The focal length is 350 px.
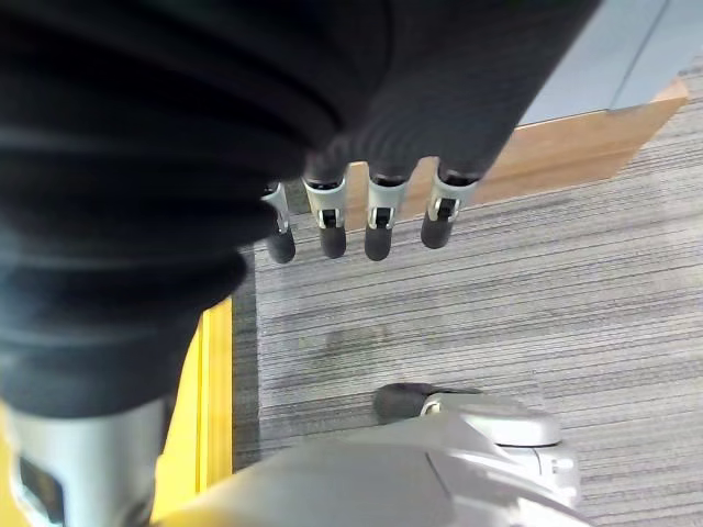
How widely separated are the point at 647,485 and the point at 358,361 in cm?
42.2

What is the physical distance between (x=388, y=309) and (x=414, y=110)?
1.709 feet

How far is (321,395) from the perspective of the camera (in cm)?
58.1

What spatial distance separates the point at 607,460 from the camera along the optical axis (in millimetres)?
472

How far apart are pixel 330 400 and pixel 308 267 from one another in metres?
0.24

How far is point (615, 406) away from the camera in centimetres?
48.4

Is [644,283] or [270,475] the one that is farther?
[644,283]

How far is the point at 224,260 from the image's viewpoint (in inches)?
2.73

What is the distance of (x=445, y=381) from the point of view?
0.54m

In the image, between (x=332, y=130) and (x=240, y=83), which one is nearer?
(x=240, y=83)

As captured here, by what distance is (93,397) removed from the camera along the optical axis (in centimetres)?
6.1

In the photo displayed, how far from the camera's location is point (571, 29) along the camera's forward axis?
68 millimetres

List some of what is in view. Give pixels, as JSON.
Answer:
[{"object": "carpet floor", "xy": [548, 295]}]

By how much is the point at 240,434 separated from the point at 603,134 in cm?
70.1

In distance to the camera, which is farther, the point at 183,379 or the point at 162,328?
the point at 183,379

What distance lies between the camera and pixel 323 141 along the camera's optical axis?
0.08 m

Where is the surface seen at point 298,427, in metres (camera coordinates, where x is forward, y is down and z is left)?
(0.578, 0.247, 0.060)

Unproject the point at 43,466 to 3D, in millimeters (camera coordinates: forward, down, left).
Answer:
(69, 37, 58)
